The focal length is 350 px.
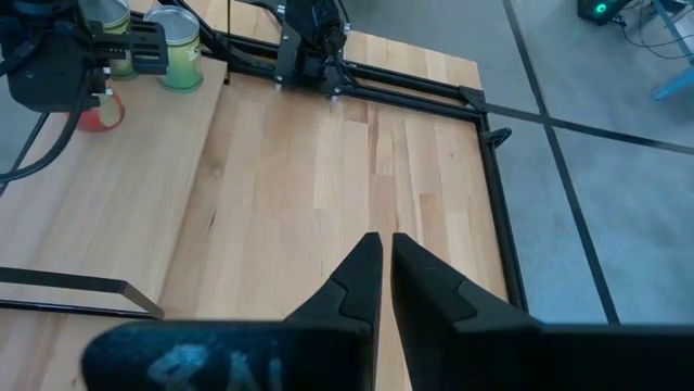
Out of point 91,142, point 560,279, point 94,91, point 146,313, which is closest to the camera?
point 94,91

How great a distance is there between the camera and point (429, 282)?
72mm

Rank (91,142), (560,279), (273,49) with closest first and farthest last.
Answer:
(91,142)
(273,49)
(560,279)

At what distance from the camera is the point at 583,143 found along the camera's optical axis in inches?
87.09

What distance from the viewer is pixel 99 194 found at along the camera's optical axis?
434 millimetres

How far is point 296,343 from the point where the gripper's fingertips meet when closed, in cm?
7.7

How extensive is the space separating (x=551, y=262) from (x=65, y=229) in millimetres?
1904

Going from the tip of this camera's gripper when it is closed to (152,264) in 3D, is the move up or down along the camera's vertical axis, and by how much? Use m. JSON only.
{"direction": "down", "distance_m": 0.066}

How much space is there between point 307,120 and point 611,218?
2.092 m

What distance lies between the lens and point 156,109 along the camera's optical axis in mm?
511

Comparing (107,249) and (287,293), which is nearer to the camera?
(107,249)

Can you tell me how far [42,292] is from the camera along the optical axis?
1.228ft

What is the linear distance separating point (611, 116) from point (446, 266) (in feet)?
9.930

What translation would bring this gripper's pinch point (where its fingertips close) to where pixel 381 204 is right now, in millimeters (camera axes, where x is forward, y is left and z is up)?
(486, -47, -1)

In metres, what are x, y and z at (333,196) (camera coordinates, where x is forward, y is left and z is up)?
(0.578, 0.022, -0.005)

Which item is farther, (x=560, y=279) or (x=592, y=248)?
(x=592, y=248)

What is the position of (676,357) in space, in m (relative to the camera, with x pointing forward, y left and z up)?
(0.034, -0.032, -0.016)

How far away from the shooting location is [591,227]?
1907mm

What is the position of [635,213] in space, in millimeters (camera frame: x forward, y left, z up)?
(2058, -1713, -120)

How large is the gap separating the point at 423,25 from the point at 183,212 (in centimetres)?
228.8

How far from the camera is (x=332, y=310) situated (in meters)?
0.062

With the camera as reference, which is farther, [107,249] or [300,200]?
[300,200]

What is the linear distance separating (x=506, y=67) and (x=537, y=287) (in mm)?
1477

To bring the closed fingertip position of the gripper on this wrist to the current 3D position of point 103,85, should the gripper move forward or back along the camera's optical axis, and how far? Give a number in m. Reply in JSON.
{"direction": "forward", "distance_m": 0.216}

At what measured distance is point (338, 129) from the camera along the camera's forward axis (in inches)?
25.31

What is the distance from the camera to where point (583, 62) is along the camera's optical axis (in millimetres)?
2658

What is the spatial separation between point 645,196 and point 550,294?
3.706ft
